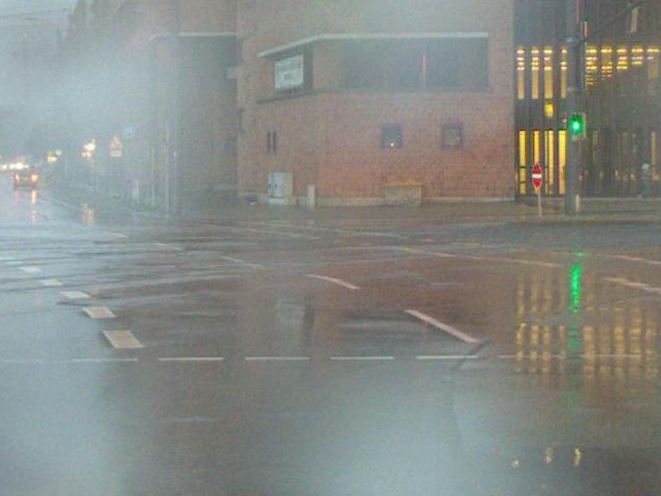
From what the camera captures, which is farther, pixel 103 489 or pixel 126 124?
pixel 126 124

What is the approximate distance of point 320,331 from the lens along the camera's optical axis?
6814 cm

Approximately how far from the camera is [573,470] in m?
8.60

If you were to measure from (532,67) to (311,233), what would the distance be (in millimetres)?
10838

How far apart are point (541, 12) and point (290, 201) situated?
42.8 feet

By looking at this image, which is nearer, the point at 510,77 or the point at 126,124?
the point at 510,77

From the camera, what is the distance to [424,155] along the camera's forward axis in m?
66.1

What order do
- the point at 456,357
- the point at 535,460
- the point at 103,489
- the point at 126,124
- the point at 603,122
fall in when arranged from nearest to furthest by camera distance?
the point at 103,489 < the point at 535,460 < the point at 456,357 < the point at 603,122 < the point at 126,124

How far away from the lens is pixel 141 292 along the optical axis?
78626 millimetres

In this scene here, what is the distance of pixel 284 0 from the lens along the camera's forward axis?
2833 inches

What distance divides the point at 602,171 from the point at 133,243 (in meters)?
24.6

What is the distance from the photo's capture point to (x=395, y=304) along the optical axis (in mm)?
66575

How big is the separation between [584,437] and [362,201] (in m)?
56.8

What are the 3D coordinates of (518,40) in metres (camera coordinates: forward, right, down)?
(66.12, 7.51, -7.90)

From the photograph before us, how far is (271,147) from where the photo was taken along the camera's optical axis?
76064 mm

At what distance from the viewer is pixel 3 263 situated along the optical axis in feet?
188

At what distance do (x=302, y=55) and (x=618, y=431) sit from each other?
199 ft

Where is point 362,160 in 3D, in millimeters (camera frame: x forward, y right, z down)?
(66205, 1279, -3331)

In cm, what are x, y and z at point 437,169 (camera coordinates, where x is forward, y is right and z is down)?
(6611, 425, -296)

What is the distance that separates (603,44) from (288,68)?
48.6ft

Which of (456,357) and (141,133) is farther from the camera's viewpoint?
(141,133)

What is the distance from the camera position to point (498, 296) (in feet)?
218

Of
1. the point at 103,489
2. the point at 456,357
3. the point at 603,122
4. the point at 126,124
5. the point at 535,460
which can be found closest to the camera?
the point at 103,489
